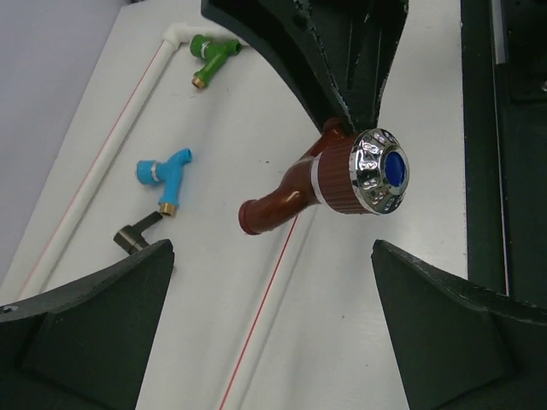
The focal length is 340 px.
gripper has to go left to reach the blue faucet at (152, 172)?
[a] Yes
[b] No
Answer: a
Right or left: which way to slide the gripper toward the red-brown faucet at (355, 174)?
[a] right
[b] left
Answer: a
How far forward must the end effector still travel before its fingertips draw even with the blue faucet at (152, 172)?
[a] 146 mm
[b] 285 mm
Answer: b
